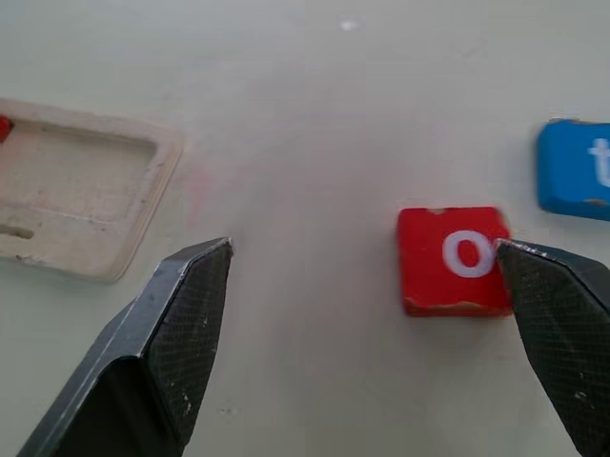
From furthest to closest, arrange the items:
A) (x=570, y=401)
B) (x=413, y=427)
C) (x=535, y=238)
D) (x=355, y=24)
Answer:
(x=355, y=24) > (x=535, y=238) > (x=413, y=427) > (x=570, y=401)

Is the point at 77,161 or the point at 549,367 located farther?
the point at 77,161

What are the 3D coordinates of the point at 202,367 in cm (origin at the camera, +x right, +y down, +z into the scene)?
(-2.0, 2.9, 7.7)

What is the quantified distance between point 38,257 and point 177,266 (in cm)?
6.8

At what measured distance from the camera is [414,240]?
10.7 centimetres

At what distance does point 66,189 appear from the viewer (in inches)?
4.99

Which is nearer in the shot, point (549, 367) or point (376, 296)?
point (549, 367)

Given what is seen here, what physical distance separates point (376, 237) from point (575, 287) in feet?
0.184

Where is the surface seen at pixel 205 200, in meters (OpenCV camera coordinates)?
(-0.031, -0.009, 0.125)

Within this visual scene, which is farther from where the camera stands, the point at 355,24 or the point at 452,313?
the point at 355,24

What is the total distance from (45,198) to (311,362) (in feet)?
0.338

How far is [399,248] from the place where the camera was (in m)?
0.110

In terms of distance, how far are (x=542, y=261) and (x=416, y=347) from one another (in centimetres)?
3.9

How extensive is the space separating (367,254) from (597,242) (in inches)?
2.70

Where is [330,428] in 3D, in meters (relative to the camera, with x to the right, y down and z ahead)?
(0.008, 0.050, 0.093)

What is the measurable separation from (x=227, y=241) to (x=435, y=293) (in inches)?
2.29

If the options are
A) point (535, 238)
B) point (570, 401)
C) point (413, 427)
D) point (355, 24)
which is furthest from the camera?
point (355, 24)

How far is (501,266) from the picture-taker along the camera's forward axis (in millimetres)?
99

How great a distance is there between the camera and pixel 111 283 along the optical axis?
11.2cm

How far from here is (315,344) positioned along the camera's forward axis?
103 mm

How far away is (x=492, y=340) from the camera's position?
100mm

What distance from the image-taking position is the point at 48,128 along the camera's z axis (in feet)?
0.456

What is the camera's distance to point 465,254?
10.4cm
